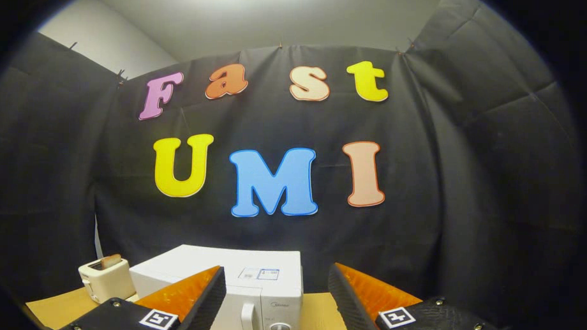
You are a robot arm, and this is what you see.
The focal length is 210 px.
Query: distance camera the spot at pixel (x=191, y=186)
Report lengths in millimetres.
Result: 811
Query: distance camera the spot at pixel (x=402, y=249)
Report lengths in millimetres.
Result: 671
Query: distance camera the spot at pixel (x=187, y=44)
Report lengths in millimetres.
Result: 1691
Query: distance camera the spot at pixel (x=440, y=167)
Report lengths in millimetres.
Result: 680
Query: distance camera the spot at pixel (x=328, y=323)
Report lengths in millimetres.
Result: 428
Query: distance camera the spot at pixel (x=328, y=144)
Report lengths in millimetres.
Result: 814
